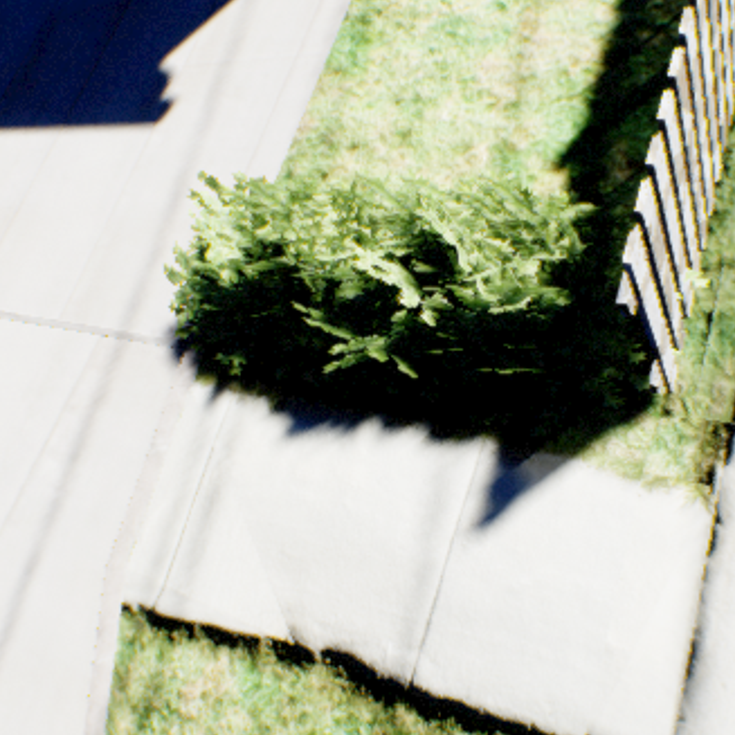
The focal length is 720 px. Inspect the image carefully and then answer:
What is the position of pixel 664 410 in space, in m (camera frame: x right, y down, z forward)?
(1.44, 0.21, 3.33)

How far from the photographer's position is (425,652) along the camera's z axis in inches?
132

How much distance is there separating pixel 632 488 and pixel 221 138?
4.26 m

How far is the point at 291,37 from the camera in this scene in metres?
5.94

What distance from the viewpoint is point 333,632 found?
3.62 metres

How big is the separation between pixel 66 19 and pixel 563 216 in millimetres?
6670

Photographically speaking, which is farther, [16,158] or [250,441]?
[16,158]

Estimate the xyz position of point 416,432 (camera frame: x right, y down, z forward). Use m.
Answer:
(0.29, 0.35, 3.84)

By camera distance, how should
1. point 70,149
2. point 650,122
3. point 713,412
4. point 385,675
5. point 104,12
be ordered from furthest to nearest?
point 104,12, point 70,149, point 650,122, point 385,675, point 713,412

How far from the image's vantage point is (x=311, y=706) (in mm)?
3528

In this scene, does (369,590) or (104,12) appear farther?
(104,12)

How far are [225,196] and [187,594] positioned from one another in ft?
7.92

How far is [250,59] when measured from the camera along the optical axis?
6.08 m

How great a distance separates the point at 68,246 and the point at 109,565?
292 cm

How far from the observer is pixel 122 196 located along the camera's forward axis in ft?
20.1

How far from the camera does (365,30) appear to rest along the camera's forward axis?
18.2ft

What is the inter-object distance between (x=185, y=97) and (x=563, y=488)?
15.7ft

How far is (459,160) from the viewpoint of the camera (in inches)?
180

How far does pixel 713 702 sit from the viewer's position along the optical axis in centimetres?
272

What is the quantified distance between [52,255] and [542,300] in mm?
4599

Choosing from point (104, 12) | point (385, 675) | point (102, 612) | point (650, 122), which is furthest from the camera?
point (104, 12)

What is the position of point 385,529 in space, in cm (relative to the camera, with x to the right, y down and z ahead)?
(11, 83, 371)
